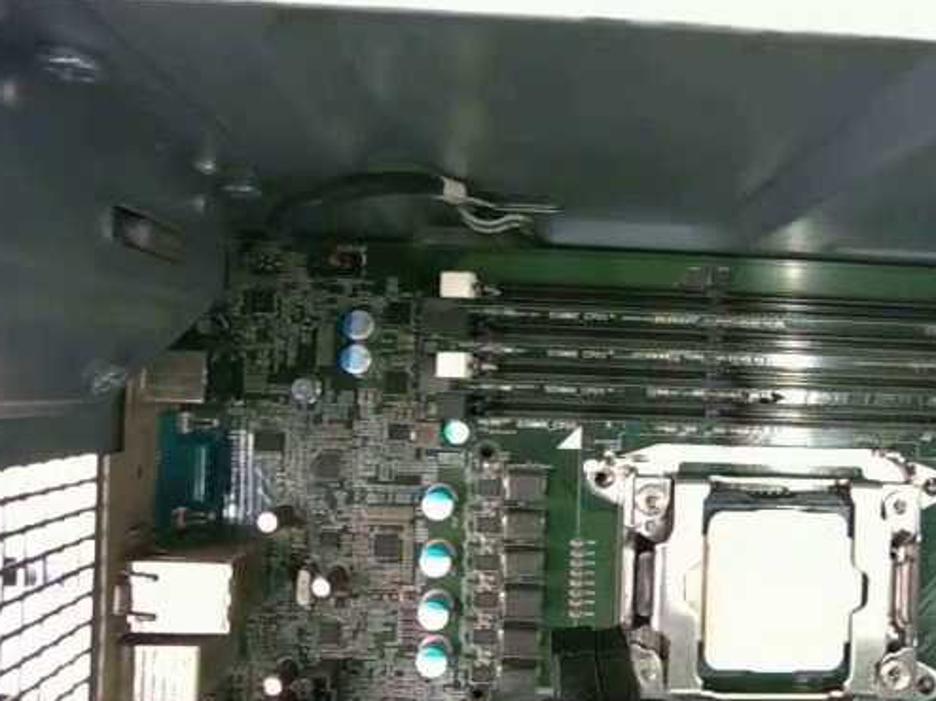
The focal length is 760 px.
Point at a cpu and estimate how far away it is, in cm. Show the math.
Location: (779, 595)
Endpoints: (781, 506), (781, 673)
Apparent size = 673 - 506 = 167 px
Physical size: about 4.5 cm
Distance = focal length * physical size / apparent size = 760 * 4.5 / 167 = 20.5 cm
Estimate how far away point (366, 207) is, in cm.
17.2
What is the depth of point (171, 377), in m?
0.177
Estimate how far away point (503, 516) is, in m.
0.203
